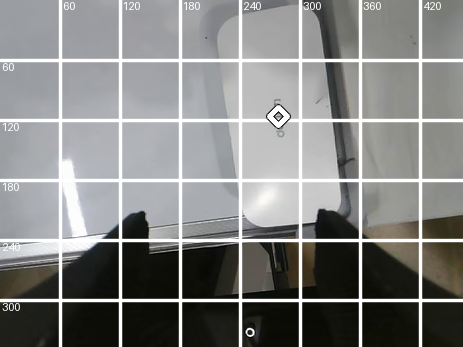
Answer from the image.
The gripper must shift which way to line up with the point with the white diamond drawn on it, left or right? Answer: That's right.
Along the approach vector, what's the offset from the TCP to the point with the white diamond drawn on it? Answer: Roughly 98 millimetres.
